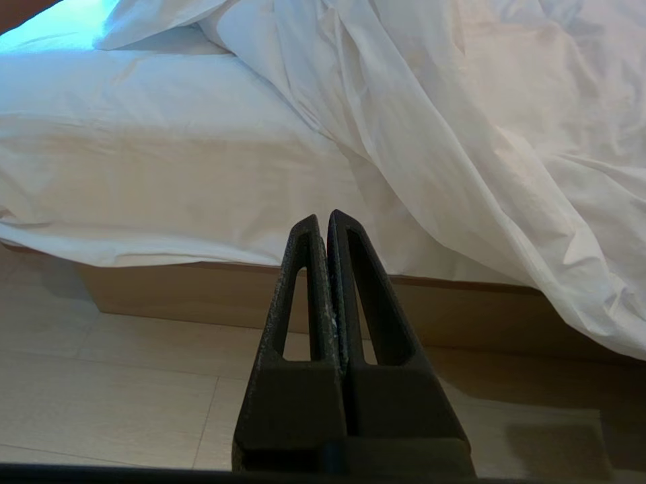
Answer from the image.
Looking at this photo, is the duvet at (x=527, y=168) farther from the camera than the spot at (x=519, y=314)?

No.

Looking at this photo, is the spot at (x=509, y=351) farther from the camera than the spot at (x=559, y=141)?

Yes.

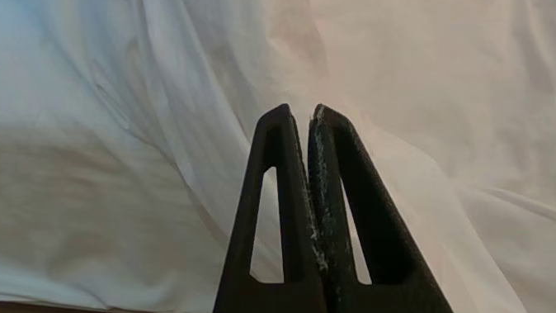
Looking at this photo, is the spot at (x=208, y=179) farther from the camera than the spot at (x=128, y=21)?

No.

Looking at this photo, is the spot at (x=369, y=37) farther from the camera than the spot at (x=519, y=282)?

Yes.

